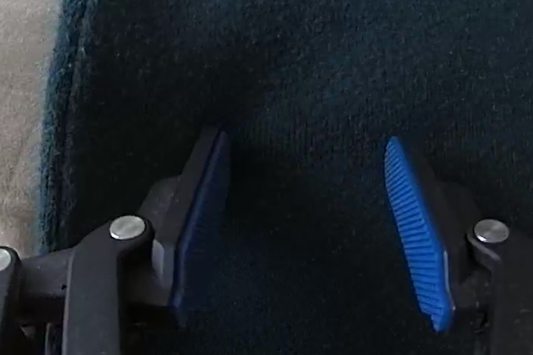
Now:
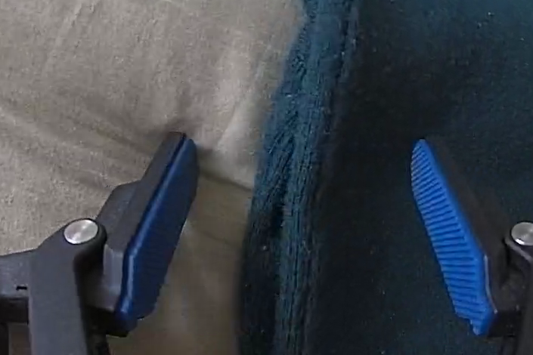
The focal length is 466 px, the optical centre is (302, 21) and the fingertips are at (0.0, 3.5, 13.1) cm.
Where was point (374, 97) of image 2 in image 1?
[122, 109]
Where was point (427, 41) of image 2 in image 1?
[208, 26]
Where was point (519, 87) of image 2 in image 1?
[376, 38]
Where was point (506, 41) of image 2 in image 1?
out of view
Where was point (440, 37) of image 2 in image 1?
[230, 16]
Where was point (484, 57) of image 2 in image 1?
[309, 18]
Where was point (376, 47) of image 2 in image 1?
[120, 52]
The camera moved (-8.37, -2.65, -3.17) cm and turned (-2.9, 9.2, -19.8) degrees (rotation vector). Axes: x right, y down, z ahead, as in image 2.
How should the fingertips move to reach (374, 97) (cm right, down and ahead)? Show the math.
Same point in image 1: (122, 109)
Lens distortion: significant, but it mostly cancels in the depth
Without the rotation = (122, 109) rotated by (2.9, -9.2, 19.8) degrees = (15, 7)
Disparity in x = 15 − 374 = -359 px
Pixels from centre = 15 − 302 = -287 px
Depth = (focal length × move right − pixels from centre × move ahead) / disparity = (466 × (-8.37) − (-287) × (-3.17)) / (-359) = (-3900.42 − 909.79) / (-359) = -4810.21 / (-359) = 13.4 cm
Right of the camera = (x − centre x) × depth / focal length = (374 − 302) × 13.4 / 466 = 2.1 cm
Down from the camera = (y − centre y) × depth / focal length = (97 − 21) × 13.4 / 466 = 2.2 cm
Offset = (right, down, depth) − fingertips = (2.1, 2.2, 13.4) − (0.0, 3.5, 13.1) = (2.1, -1.3, 0.3) cm
Would the fingertips close on that exact spot? maybe
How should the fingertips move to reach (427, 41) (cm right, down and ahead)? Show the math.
Same point in image 1: (208, 26)
Lens distortion: small
Without the rotation = (208, 26) rotated by (2.9, -9.2, 19.8) degrees = (136, -44)
Disparity in x = 136 − 427 = -291 px
Pixels from centre = 136 − 302 = -166 px
Depth = (focal length × move right − pixels from centre × move ahead) / disparity = (466 × (-8.37) − (-166) × (-3.17)) / (-291) = (-3900.42 − 526.22) / (-291) = -4426.64 / (-291) = 15.2 cm
Right of the camera = (x − centre x) × depth / focal length = (427 − 302) × 15.2 / 466 = 4.1 cm
Down from the camera = (y − centre y) × depth / focal length = (41 − 21) × 15.2 / 466 = 0.7 cm
Offset = (right, down, depth) − fingertips = (4.1, 0.7, 15.2) − (0.0, 3.5, 13.1) = (4.1, -2.8, 2.1) cm
Would the fingertips close on that exact spot? no
